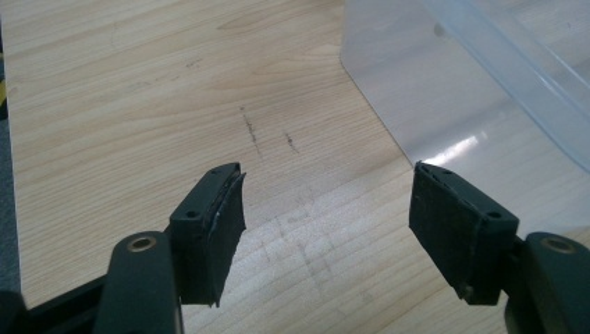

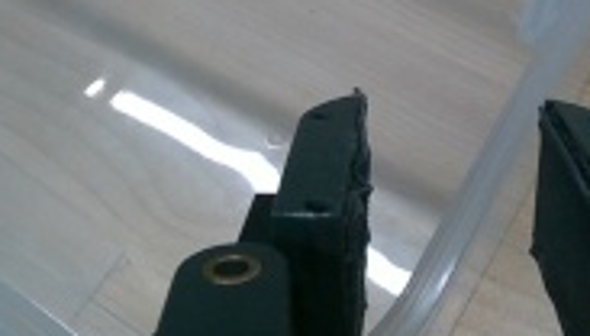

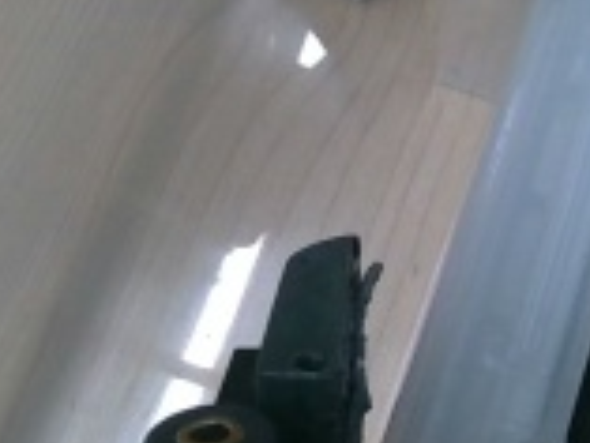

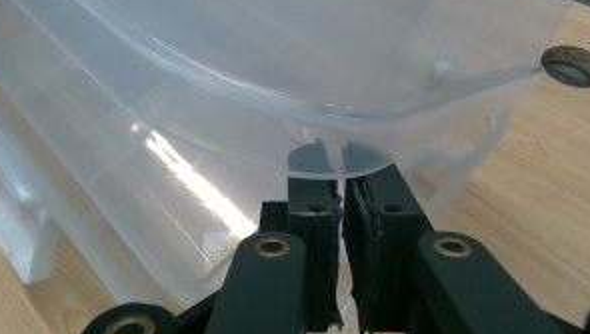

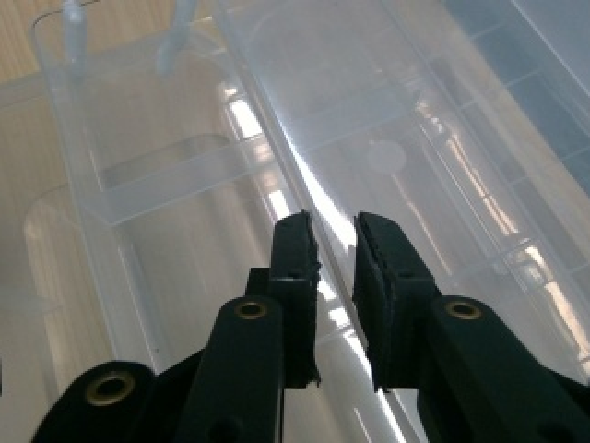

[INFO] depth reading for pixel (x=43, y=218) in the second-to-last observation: 215 mm
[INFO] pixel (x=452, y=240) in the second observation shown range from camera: 193 mm
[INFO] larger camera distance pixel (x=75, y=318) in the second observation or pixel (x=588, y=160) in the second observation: pixel (x=75, y=318) in the second observation
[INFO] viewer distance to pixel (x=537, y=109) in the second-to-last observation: 320 mm
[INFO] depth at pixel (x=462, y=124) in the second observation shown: 207 mm
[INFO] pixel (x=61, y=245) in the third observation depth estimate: 183 mm
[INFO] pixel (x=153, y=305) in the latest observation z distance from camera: 283 mm
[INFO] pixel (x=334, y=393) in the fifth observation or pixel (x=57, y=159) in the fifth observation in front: pixel (x=334, y=393) in the fifth observation
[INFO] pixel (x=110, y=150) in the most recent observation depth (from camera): 315 mm
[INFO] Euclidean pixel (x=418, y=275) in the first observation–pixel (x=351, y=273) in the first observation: 35 mm
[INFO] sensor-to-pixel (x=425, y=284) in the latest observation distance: 77 mm
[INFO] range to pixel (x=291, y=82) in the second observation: 225 mm
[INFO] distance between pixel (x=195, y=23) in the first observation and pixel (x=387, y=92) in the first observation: 162 mm
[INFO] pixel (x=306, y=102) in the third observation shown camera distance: 188 mm
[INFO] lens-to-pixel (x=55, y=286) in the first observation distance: 159 mm
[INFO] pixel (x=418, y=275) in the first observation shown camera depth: 156 mm
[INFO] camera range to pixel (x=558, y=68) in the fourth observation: 345 mm
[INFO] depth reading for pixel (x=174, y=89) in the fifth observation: 330 mm
